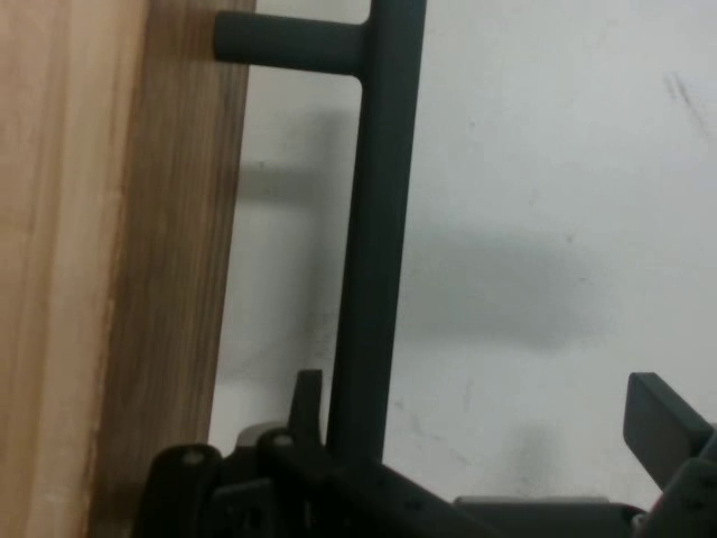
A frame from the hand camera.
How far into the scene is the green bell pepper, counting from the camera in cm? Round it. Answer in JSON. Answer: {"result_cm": null}
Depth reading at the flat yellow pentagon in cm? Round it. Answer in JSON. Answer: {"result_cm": null}
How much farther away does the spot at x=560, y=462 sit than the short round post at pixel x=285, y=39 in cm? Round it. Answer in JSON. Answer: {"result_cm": 9}
